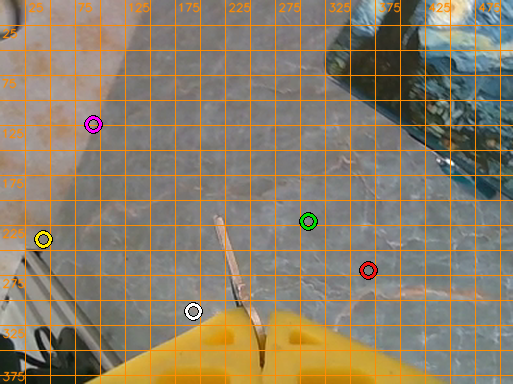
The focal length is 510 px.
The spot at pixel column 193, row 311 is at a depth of 434 millimetres.
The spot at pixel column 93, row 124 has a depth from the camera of 755 millimetres.
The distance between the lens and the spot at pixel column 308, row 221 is 369 millimetres.
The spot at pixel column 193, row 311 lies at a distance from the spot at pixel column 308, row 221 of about 136 millimetres.
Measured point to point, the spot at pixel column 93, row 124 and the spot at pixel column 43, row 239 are 180 millimetres apart.
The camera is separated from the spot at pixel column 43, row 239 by 749 millimetres.
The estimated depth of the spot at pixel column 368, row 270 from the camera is 322 millimetres.
